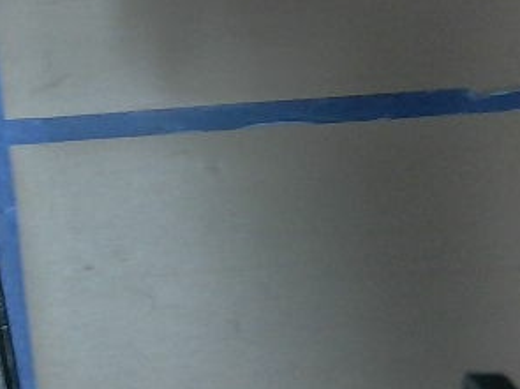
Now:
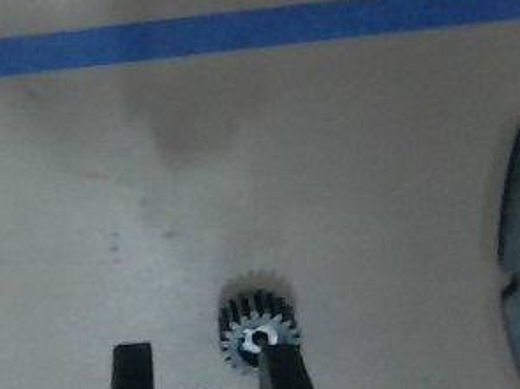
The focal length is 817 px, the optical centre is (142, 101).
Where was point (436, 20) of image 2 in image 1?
out of view
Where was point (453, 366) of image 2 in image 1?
out of view
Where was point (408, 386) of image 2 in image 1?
out of view
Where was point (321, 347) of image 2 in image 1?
out of view
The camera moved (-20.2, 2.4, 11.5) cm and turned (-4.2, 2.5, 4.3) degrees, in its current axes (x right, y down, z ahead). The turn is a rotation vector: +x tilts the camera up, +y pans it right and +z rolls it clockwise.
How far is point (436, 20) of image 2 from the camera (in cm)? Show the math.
In image 1: out of view, so can't triangulate
Depth by eye: about 20.0 cm
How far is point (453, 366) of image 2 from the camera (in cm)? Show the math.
In image 1: out of view, so can't triangulate
Depth by eye: about 23.0 cm
